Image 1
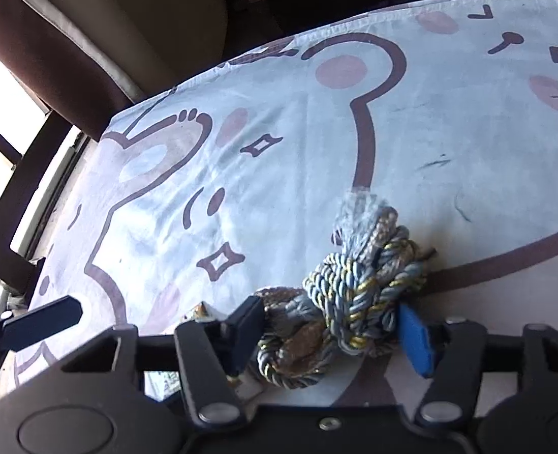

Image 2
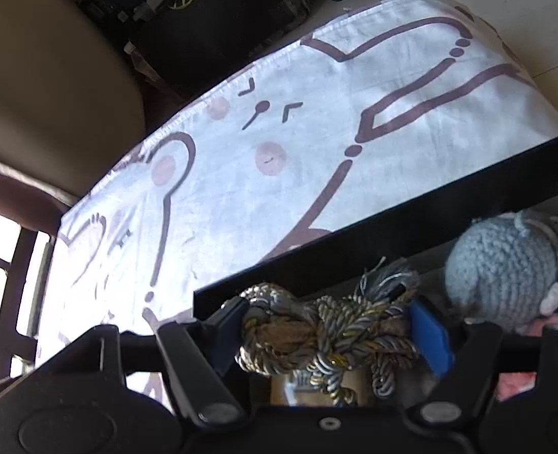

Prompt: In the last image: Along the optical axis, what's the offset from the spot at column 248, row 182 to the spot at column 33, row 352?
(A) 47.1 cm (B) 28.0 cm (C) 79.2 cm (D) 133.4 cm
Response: (B) 28.0 cm

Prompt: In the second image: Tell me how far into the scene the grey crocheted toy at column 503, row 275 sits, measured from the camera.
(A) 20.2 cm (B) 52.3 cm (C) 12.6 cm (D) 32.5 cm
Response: (C) 12.6 cm

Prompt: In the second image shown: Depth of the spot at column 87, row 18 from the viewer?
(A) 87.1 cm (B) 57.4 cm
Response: (A) 87.1 cm

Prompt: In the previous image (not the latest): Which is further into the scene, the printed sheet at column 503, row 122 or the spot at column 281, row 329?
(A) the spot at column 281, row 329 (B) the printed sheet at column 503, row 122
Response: (B) the printed sheet at column 503, row 122

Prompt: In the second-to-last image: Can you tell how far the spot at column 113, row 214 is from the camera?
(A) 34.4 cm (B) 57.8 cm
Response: (A) 34.4 cm

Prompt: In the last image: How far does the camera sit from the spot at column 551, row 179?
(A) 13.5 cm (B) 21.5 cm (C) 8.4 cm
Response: (A) 13.5 cm

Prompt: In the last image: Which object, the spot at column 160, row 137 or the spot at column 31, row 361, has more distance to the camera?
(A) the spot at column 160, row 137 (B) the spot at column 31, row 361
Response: (B) the spot at column 31, row 361

